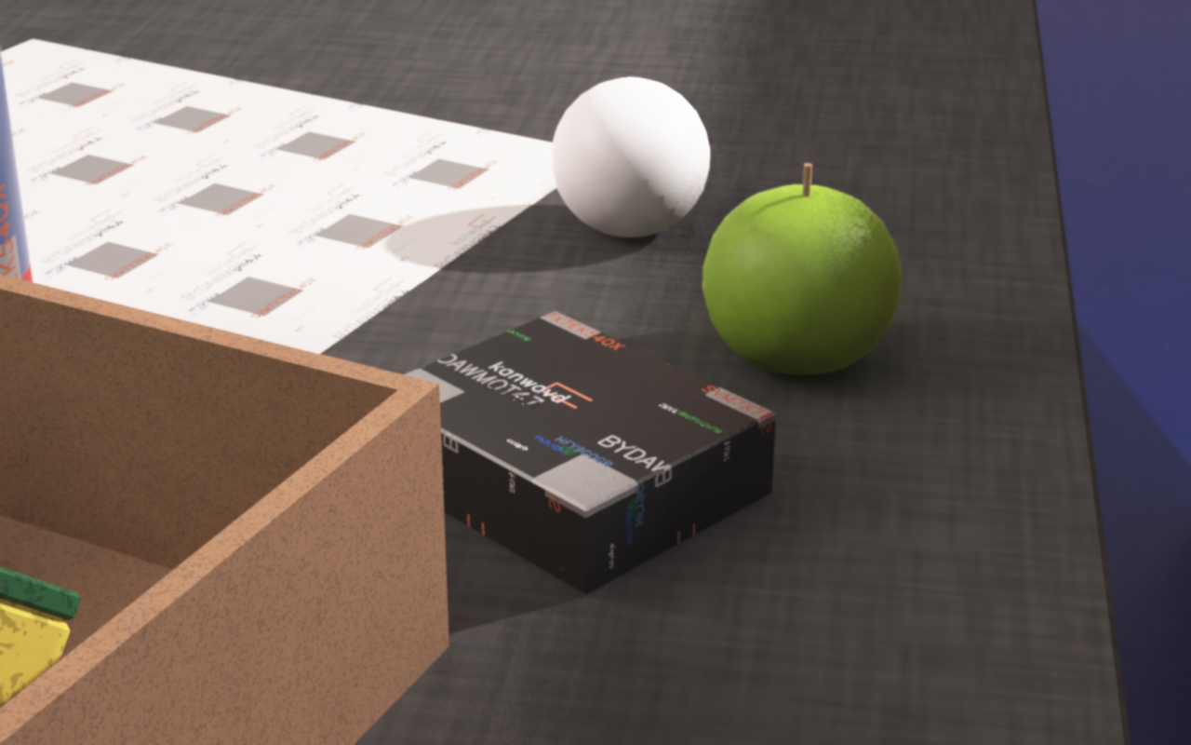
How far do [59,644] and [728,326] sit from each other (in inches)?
10.28

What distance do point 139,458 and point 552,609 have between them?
114mm

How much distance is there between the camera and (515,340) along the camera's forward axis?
23.55 inches

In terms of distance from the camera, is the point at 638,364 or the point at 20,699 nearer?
the point at 20,699

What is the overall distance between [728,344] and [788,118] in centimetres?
23.3

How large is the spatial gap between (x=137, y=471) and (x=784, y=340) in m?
0.200

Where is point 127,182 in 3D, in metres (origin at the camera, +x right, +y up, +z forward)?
(-0.180, 0.073, 0.775)

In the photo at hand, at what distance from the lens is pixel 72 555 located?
0.539 m

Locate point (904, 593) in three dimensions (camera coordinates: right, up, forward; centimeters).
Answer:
(8.1, -5.8, 52.9)

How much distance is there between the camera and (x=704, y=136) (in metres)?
0.715

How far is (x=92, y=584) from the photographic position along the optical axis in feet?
1.727

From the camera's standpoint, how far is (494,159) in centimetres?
79.7

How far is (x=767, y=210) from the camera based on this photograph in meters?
0.614

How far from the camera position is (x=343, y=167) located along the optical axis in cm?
79.0

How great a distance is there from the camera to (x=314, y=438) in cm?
48.9

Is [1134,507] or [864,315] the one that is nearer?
[864,315]

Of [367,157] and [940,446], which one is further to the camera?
[367,157]

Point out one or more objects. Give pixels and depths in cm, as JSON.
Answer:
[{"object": "box", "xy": [591, 449], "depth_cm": 54.1}]
